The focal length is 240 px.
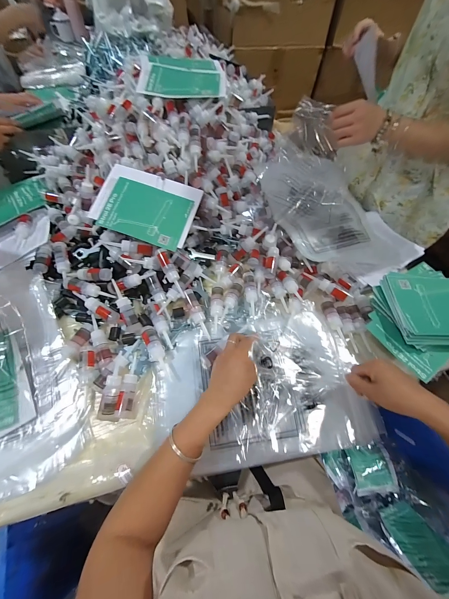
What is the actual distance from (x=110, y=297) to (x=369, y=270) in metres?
0.577

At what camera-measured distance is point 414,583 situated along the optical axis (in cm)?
21.6

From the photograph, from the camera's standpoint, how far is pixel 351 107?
461 millimetres

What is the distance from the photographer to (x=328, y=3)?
1161 mm

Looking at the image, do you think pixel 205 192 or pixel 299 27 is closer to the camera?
pixel 205 192

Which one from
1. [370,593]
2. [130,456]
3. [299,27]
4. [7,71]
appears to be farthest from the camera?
[299,27]

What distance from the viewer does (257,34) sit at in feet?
3.854

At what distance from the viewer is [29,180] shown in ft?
2.219

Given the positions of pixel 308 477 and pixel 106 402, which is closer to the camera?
pixel 106 402

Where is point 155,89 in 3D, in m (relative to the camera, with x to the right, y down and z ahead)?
(-0.168, -0.511, 0.586)

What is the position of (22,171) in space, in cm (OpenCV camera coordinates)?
(-57.7, -36.4, 68.7)

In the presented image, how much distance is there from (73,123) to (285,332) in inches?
34.24

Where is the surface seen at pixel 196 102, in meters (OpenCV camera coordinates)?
(-0.070, -0.491, 0.598)

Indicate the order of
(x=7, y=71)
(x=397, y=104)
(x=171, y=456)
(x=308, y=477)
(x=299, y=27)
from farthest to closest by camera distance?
(x=299, y=27) > (x=7, y=71) > (x=397, y=104) > (x=308, y=477) > (x=171, y=456)

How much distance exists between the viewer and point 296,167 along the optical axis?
583 mm

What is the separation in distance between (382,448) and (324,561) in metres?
0.810

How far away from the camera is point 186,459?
0.340 meters

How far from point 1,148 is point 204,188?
0.557m

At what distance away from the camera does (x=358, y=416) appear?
0.431 metres

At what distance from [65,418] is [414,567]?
932 millimetres

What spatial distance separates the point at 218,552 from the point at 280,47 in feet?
6.040

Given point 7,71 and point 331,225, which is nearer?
point 331,225

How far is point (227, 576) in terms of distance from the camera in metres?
0.220
